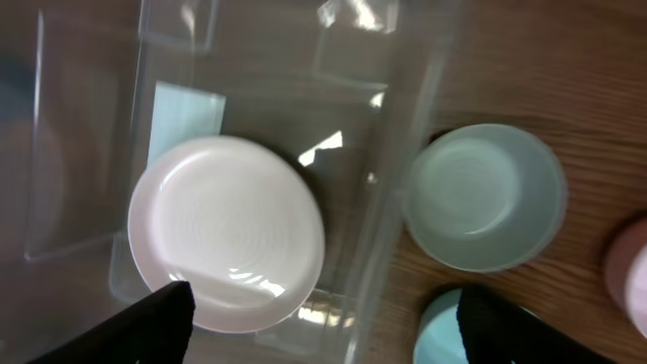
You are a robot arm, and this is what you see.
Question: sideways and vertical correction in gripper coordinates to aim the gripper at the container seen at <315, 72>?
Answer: Left 0.6 cm and up 3.7 cm

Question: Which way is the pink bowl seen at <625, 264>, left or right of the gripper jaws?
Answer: Right

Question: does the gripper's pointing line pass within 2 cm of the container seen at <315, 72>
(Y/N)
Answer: N

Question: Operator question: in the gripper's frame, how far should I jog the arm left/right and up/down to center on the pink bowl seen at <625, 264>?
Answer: Right 26.9 cm and down 11.6 cm

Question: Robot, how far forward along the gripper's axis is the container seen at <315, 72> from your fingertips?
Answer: 24.0 cm

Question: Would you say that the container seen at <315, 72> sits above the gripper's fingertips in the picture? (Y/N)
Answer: Y

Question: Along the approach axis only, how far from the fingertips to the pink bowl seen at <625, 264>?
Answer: 16.2 cm

